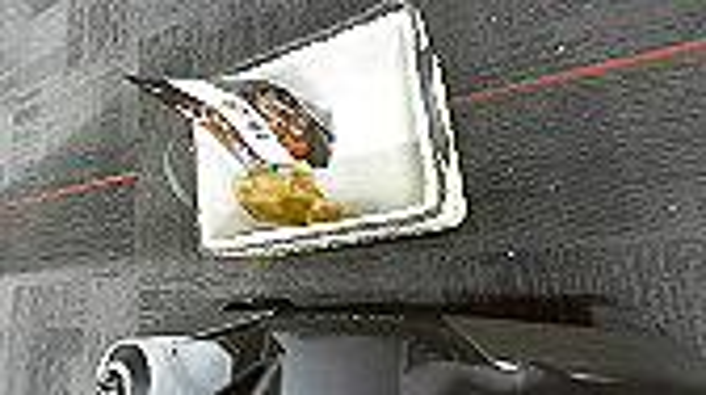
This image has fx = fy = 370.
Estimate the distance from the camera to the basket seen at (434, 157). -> I'd say 42.6 cm.
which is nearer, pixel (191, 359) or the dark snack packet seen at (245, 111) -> It looks like pixel (191, 359) is nearer.
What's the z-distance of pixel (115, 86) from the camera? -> Maybe 98.8 cm.
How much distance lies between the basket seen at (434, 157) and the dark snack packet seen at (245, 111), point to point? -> Just about 27.9 cm.
